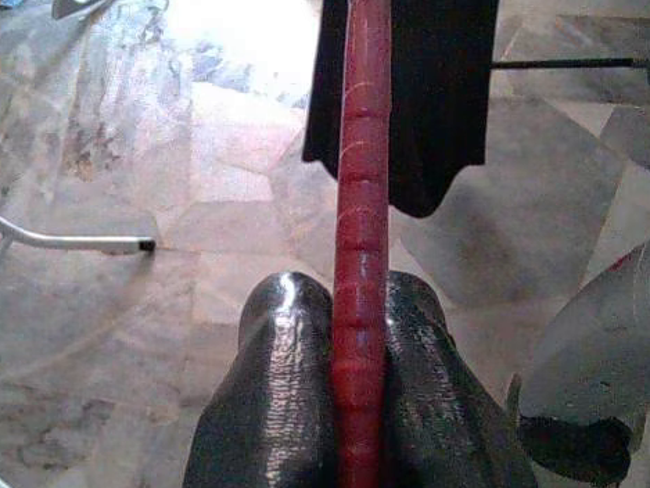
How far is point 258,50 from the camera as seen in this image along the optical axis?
138.1 cm

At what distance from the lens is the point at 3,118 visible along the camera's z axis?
1.320 m

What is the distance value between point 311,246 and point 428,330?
93.7 cm

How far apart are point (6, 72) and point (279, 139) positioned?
0.807 metres

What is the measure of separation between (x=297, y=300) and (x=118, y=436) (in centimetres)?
86.8

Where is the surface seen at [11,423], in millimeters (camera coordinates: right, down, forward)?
(-501, 287, 860)

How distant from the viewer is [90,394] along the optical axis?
0.876 m

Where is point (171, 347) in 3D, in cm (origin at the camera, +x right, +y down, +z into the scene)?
(-25.3, 17.0, 91.1)

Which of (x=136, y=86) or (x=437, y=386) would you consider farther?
(x=136, y=86)

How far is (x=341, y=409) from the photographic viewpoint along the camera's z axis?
0.214ft

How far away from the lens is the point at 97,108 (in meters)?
1.304

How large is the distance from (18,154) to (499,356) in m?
1.092

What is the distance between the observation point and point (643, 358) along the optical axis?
32.0cm

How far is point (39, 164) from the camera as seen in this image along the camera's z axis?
1213mm

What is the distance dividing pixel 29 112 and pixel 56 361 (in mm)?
701

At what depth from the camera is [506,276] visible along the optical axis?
3.132 feet

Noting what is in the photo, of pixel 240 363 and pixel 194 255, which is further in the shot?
pixel 194 255

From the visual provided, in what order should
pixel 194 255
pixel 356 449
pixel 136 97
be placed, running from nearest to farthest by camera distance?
pixel 356 449, pixel 194 255, pixel 136 97

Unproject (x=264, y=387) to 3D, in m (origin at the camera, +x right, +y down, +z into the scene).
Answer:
(-0.007, 0.015, 0.060)

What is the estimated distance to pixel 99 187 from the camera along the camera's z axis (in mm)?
1149

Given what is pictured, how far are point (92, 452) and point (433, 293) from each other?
0.879 metres

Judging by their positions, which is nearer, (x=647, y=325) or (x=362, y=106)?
(x=362, y=106)

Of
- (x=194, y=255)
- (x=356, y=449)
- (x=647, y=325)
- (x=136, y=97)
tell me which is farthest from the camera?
(x=136, y=97)
